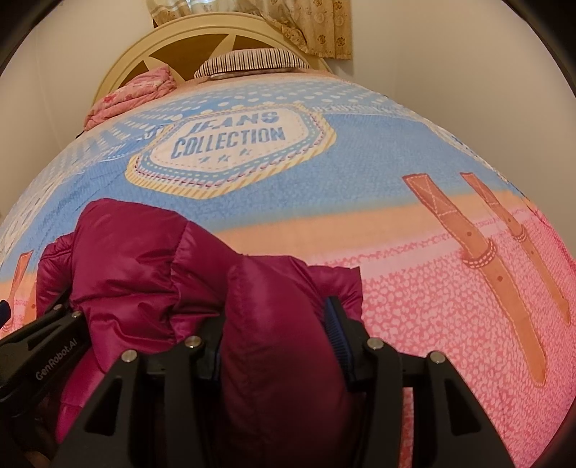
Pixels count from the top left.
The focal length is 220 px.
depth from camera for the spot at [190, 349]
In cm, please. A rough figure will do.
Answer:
7 centimeters
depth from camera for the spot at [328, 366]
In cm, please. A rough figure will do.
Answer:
7 centimeters
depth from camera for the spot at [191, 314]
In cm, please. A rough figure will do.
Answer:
10 centimeters
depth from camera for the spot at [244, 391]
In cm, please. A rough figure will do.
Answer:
6 centimeters
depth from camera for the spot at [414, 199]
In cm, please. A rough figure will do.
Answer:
20 centimeters
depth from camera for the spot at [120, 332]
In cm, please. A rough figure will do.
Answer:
8 centimeters
